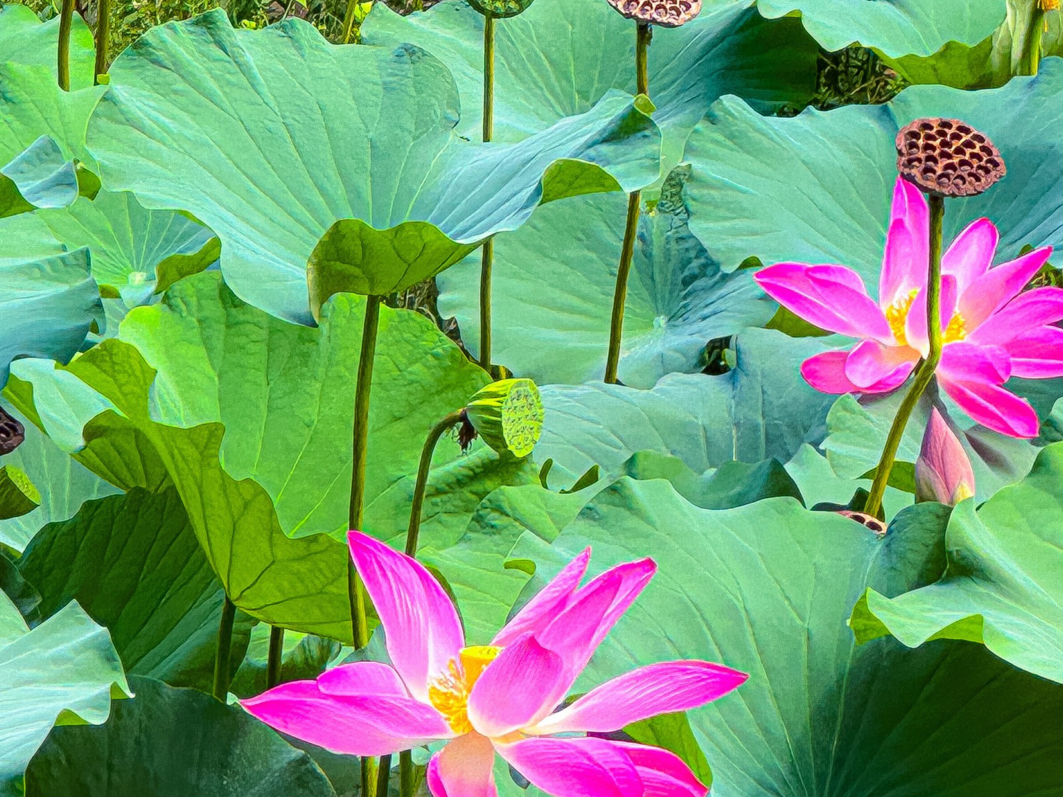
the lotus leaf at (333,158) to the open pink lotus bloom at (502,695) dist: 1.00 m
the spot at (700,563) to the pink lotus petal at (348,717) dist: 0.47 m
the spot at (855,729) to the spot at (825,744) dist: 0.02 m
